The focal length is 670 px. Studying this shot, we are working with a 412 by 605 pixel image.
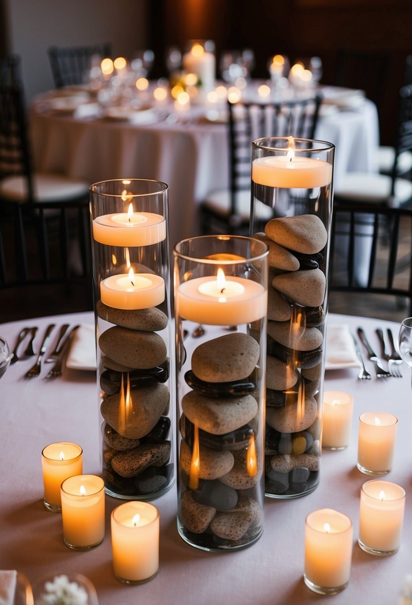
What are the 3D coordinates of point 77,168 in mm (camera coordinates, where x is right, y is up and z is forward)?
(-637, 660, 3332)

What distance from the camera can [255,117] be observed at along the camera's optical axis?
3281 mm

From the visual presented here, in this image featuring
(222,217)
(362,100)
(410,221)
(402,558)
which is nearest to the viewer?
(402,558)

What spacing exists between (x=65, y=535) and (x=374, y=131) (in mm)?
3377

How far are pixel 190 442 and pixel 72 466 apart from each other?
181 mm

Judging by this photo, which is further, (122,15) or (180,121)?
(122,15)

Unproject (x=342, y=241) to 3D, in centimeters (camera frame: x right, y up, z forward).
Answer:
(71, 32, 352)

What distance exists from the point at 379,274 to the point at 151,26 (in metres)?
3.83

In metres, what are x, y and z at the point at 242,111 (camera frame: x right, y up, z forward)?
(0.18, 0.94, 3.30)

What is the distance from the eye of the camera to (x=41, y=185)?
3359 millimetres

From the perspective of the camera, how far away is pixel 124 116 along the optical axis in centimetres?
310

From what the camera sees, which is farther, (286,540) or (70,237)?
(70,237)

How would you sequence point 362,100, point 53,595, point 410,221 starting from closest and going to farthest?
point 53,595, point 362,100, point 410,221

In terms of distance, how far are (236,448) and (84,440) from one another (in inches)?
13.0

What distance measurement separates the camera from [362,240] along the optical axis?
10.9 feet

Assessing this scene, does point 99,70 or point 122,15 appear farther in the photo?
point 122,15

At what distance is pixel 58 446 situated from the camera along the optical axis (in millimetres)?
880

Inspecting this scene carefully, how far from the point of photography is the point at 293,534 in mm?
778

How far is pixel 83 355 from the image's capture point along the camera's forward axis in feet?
3.88

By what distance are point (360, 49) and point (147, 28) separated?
6.94 feet

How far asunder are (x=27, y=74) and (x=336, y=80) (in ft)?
8.69

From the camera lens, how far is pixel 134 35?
623cm

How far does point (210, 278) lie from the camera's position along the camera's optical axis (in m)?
0.70
